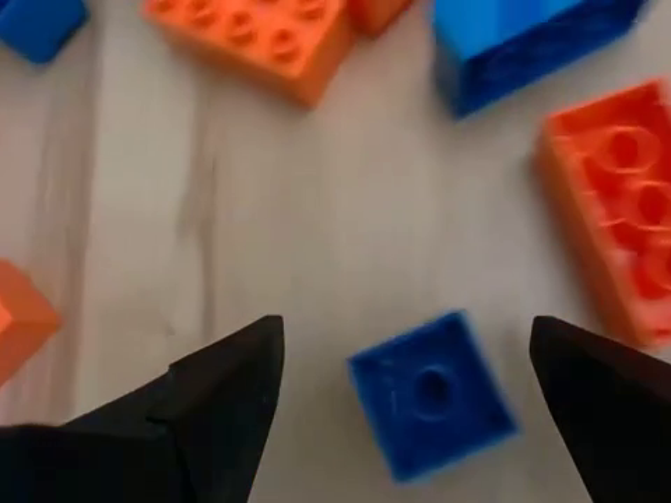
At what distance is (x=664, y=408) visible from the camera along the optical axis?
0.062 m

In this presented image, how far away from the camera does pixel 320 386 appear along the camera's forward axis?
0.136 m

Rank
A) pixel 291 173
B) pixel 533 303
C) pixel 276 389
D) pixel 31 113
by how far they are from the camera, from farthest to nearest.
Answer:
pixel 31 113
pixel 291 173
pixel 533 303
pixel 276 389

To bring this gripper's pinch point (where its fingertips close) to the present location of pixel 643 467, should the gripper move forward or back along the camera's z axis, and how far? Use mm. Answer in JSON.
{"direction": "back", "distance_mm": 41}

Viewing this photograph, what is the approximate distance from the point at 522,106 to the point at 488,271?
0.055 m

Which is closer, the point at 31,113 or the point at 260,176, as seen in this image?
the point at 260,176

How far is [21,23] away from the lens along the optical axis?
16.9cm

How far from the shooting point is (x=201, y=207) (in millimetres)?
157

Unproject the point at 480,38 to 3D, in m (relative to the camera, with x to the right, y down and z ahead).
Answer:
(0.038, -0.056, 0.115)

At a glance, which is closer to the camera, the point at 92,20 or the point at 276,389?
the point at 276,389

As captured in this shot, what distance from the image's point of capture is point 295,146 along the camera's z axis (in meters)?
0.155

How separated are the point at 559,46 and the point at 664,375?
101 mm

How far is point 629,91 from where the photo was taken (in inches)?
4.35

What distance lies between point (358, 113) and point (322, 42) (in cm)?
2.5

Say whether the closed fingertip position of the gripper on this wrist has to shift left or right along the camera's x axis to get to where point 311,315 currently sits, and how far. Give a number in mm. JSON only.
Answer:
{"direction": "left", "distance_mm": 27}

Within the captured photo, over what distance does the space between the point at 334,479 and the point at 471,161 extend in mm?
105

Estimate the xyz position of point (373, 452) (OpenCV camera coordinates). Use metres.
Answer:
(0.011, 0.058, 0.129)

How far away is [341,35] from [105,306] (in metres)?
0.120

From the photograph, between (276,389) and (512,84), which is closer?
(276,389)

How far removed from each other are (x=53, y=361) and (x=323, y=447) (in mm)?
96

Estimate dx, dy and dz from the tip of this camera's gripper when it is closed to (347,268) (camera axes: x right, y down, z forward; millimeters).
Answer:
(-15, -14, 35)

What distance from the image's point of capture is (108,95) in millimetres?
176

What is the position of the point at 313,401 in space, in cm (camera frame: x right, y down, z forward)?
(-0.6, 4.5, 13.6)

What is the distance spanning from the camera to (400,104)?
150 mm

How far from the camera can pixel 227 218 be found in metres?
0.155

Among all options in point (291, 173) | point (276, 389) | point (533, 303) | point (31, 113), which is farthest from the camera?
point (31, 113)

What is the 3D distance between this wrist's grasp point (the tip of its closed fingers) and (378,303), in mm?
31
